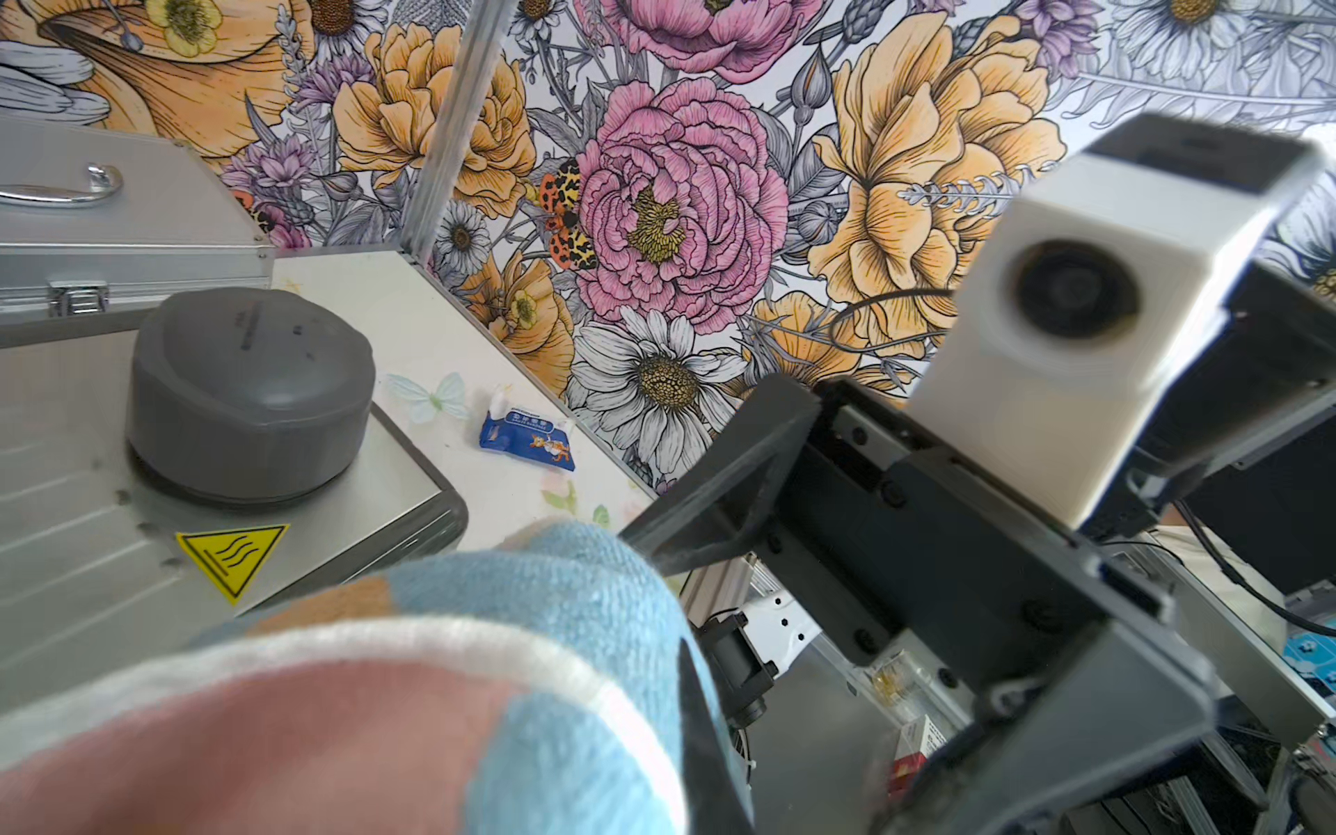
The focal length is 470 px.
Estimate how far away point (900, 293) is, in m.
0.593
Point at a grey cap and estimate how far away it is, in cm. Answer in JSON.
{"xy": [252, 378], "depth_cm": 16.7}
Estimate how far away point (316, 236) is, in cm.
71.9
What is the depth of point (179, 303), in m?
0.172
